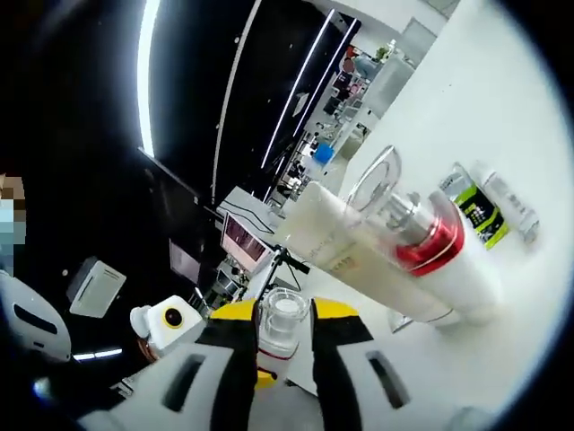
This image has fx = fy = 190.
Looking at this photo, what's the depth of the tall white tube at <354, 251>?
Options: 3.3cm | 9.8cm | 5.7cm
9.8cm
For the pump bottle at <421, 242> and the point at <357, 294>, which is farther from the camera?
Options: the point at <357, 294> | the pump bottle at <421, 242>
the point at <357, 294>
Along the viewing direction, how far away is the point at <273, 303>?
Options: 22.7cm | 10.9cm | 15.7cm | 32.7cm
10.9cm
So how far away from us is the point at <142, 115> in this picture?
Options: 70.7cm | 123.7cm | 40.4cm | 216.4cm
123.7cm
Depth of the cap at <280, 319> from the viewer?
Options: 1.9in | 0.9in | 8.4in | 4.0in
4.0in
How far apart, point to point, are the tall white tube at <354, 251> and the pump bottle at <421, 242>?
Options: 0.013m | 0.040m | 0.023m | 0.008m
0.040m
